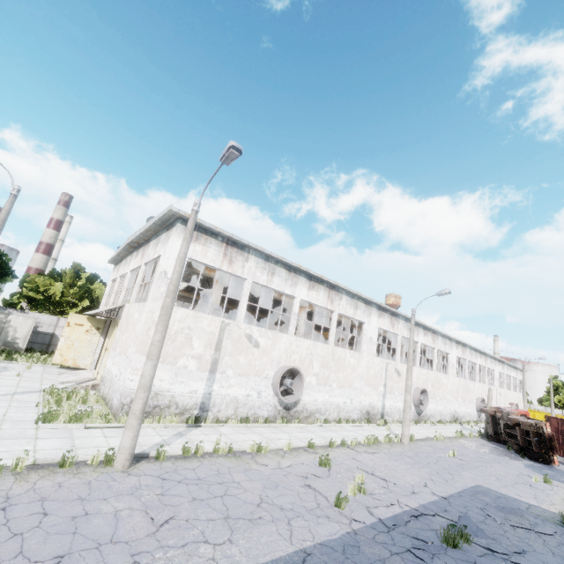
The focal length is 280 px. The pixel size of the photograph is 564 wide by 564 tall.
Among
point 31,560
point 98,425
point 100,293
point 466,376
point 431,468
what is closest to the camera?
point 31,560

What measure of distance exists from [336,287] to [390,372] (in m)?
10.5

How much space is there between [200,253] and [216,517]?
37.3 feet

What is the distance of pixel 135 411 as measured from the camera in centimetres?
859

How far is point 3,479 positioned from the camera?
265 inches

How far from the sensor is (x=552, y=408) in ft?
164

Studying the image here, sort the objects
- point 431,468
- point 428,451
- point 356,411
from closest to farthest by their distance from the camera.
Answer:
point 431,468
point 428,451
point 356,411

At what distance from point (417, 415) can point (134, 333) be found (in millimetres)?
27517

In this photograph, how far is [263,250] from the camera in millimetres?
17297

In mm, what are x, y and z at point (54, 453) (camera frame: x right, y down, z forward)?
(-6822, 5133, 8445)

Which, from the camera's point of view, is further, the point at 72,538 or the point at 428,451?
the point at 428,451

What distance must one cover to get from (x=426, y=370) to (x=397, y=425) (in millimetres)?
8482

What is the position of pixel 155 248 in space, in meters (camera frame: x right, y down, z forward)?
(-7.43, -1.94, 16.56)

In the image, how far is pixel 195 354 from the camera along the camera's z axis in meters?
14.5

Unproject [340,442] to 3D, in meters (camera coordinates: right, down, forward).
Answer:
(3.18, 8.74, 15.32)

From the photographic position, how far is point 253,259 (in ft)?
56.7

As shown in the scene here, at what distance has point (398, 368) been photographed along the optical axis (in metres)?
26.9

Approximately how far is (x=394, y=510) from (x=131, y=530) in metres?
7.46

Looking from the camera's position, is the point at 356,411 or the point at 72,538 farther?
the point at 356,411

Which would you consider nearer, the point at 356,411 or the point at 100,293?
the point at 356,411

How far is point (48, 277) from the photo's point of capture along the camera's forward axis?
28.6 m

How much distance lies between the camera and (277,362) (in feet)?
58.3

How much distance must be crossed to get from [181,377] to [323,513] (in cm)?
880
